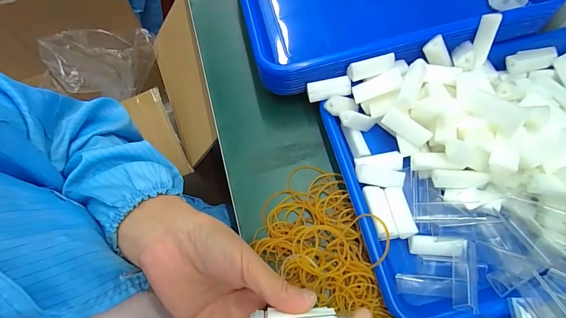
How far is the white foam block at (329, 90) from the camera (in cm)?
33.0
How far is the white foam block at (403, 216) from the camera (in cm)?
29.3
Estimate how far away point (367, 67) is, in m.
0.307
